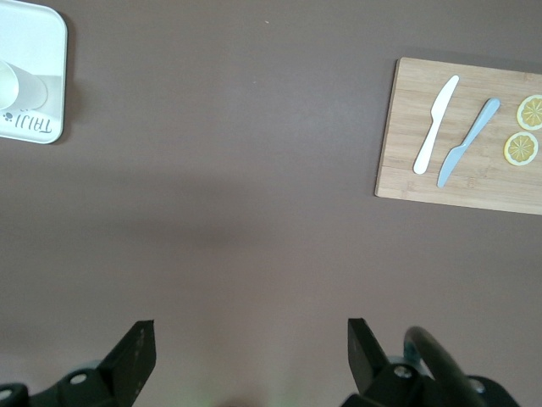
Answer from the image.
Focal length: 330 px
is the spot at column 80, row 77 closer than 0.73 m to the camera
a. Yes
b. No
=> a
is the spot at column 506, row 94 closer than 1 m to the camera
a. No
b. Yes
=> b
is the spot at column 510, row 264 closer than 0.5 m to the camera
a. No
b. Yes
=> a
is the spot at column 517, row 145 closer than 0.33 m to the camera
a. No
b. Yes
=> a
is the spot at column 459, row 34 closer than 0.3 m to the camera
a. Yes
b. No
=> b
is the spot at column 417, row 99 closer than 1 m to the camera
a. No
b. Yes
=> b
